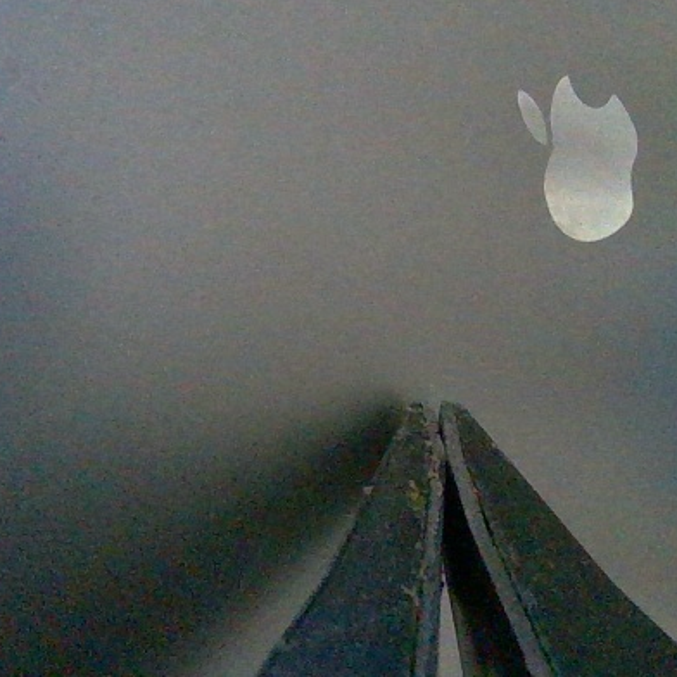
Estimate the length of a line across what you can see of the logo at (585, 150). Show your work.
True size ≈ 3.4 cm
Edges: (564, 75), (610, 236)
Size in pixels = √((610 - 564)² + (236 - 75)²) = 167 px
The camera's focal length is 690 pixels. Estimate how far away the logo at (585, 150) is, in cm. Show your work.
Depth = focal length × true size / size in pixels = 690 × 3.4 / 167 = 14.0 cm
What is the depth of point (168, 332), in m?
0.08
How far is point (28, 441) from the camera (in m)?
0.07
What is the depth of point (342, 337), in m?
0.10
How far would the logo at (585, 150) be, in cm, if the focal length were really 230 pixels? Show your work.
Depth = focal length × true size / size in pixels = 230 × 3.4 / 167 = 4.7 cm
